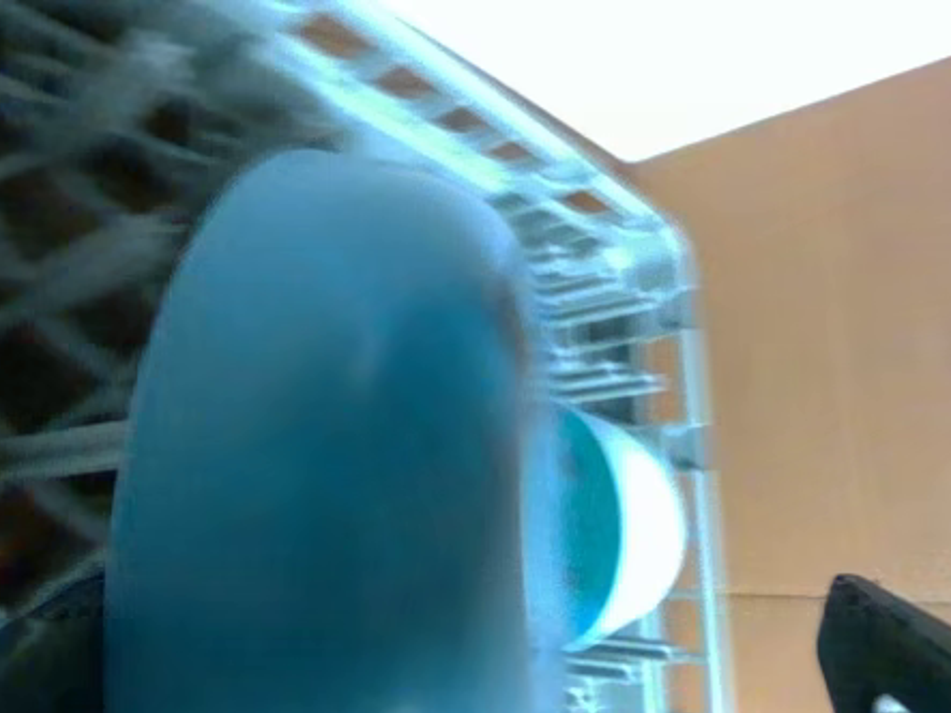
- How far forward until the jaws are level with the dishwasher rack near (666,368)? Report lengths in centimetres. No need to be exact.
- 38 cm
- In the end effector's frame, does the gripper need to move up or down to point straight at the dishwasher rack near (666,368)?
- down
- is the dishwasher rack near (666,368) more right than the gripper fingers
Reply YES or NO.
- YES
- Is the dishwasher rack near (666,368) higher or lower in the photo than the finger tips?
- higher
